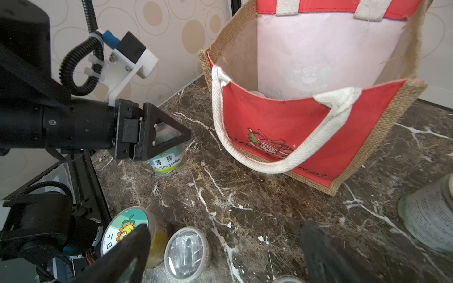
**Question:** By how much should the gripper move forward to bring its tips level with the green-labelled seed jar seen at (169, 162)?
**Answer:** The green-labelled seed jar seen at (169, 162): 12.4 centimetres.

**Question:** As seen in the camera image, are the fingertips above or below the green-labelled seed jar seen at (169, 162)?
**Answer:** The fingertips appear below the green-labelled seed jar seen at (169, 162) in the camera image.

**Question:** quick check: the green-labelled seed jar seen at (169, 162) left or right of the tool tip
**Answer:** Hmm, left.

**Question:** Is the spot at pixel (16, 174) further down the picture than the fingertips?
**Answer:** No.

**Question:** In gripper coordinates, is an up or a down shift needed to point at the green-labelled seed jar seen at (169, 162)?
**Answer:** It's down in the gripper's frame.

